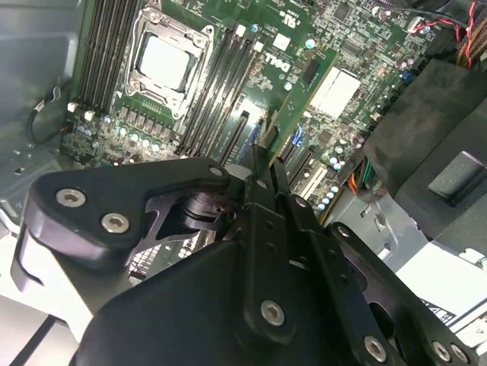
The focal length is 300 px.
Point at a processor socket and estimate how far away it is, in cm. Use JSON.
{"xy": [170, 55], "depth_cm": 29.6}
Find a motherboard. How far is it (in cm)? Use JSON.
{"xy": [178, 79], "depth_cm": 30.7}
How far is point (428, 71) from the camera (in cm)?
25.0
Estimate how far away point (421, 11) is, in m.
0.254
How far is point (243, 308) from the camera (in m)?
0.063
